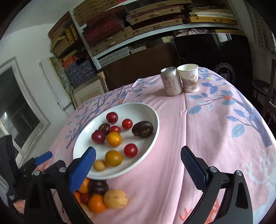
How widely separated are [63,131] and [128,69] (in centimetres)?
90.3

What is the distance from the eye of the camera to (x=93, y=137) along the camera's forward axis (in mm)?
264

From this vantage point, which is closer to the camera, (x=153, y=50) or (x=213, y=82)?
(x=213, y=82)

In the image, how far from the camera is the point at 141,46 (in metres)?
1.02

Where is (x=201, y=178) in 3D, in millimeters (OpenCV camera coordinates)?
(48, 46, 61)

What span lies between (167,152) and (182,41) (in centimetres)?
98.5

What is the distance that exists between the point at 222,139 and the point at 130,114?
0.26 m

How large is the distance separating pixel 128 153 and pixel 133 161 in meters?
0.02

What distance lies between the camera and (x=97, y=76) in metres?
1.13

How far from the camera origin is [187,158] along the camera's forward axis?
90 mm

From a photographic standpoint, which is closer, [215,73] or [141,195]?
[141,195]

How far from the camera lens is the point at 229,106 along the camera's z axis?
193 mm

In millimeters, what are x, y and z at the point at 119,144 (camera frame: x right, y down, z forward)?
(-47, 64, 244)

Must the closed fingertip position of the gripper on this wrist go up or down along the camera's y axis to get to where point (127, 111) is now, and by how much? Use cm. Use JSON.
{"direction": "up", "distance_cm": 5.7}

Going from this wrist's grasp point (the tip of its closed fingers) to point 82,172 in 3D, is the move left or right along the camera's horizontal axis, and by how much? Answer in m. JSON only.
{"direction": "left", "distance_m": 0.051}

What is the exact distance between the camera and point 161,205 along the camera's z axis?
0.12 meters

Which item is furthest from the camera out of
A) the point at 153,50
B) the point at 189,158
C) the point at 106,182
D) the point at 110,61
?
the point at 110,61

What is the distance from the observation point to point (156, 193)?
0.14m

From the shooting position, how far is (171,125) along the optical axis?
9.86 inches

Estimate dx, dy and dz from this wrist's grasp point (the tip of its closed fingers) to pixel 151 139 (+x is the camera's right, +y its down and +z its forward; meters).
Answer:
(0.026, 0.009, 0.093)

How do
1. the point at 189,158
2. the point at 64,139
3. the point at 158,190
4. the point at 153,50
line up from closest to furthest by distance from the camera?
the point at 189,158
the point at 158,190
the point at 64,139
the point at 153,50

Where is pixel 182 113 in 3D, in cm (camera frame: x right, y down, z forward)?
(11.6, -1.1, 26.4)

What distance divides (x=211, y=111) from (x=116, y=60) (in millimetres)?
1168

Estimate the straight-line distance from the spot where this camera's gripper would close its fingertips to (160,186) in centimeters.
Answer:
9.1

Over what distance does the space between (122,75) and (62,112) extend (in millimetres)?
1008

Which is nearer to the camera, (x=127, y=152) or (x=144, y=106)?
(x=127, y=152)

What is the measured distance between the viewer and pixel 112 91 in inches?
24.22
